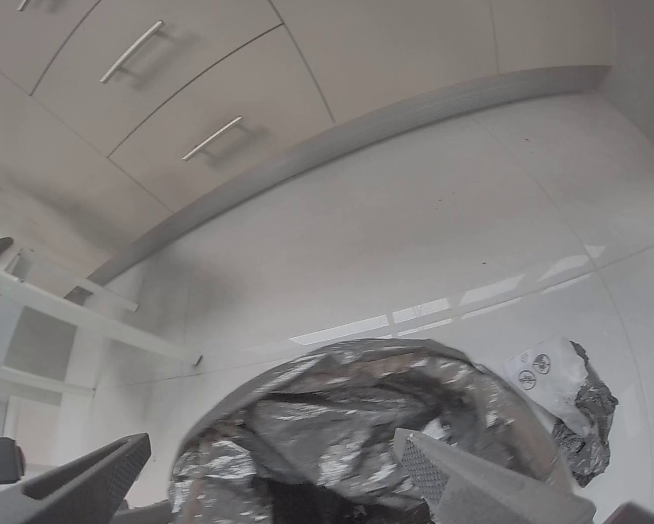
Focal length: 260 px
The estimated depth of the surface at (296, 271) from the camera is 51cm.
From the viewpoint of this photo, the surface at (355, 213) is 54cm away.
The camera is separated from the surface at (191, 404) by 42cm.
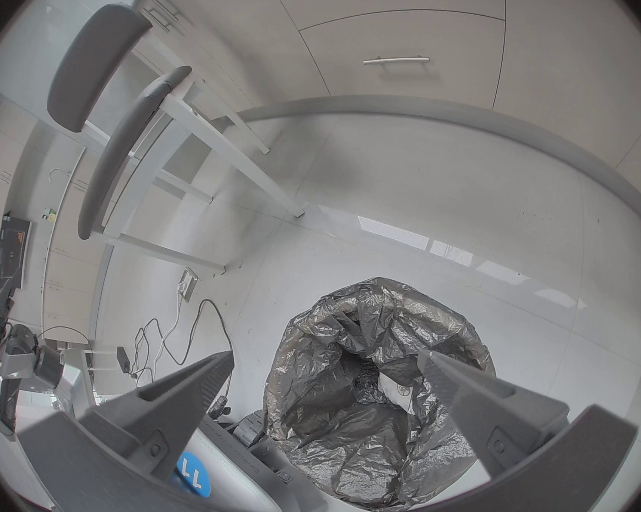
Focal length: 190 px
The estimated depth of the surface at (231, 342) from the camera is 53cm.
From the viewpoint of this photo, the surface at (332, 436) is 18cm away.
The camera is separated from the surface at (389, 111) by 53cm.
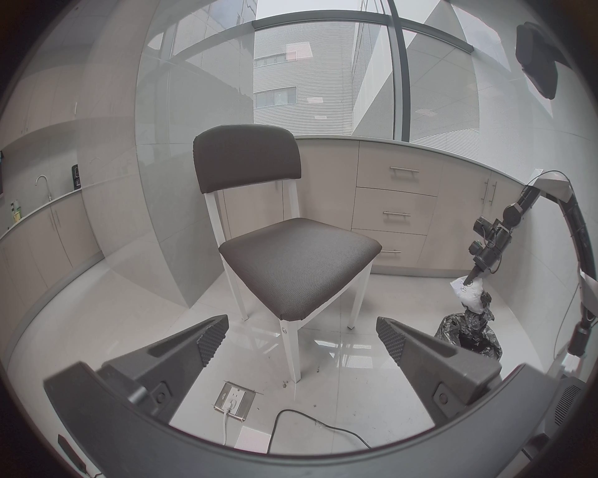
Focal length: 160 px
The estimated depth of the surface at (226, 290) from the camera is 88cm.
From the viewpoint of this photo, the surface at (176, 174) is 59cm away.
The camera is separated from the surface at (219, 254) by 98cm.
